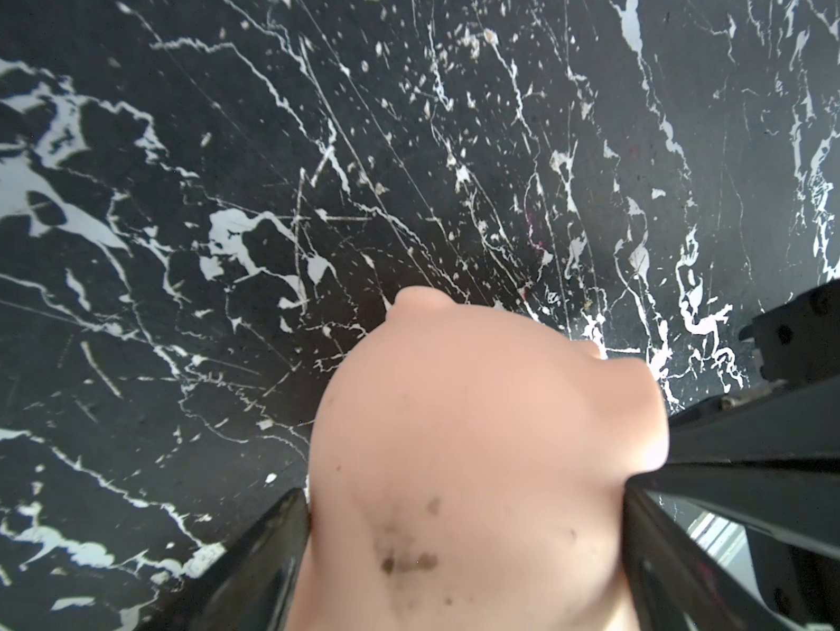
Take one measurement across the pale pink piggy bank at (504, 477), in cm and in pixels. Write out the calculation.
True size ≈ 7.9 cm
Endpoints: (310, 453), (621, 492)
Size in pixels = √((621 - 310)² + (492 - 453)²) = 313 px
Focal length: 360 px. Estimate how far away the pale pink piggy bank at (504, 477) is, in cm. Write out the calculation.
Distance from the camera = focal length · true size / size in pixels = 360 · 7.9 / 313 = 9.1 cm
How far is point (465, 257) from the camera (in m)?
0.157
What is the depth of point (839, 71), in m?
0.231
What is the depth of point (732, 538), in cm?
35.3
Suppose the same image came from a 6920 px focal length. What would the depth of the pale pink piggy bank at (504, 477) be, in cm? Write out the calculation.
Distance from the camera = focal length · true size / size in pixels = 6920 · 7.9 / 313 = 174.7 cm
